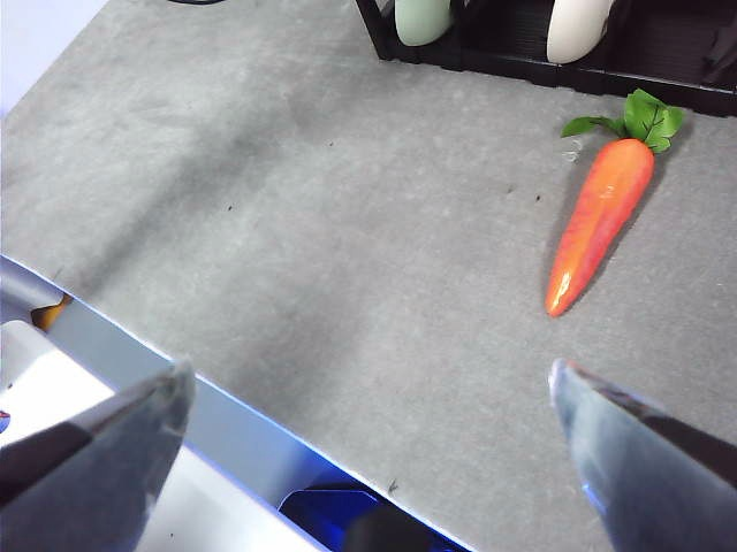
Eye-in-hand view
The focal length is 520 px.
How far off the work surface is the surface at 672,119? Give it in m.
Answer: 0.027
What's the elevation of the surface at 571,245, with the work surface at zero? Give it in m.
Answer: 0.022
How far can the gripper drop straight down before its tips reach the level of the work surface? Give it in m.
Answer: 0.245
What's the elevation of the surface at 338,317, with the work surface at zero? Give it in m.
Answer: 0.000
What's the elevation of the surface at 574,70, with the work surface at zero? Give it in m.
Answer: 0.020
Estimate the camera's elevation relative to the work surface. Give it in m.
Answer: 0.369
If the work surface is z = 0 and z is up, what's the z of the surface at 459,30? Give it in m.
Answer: 0.034
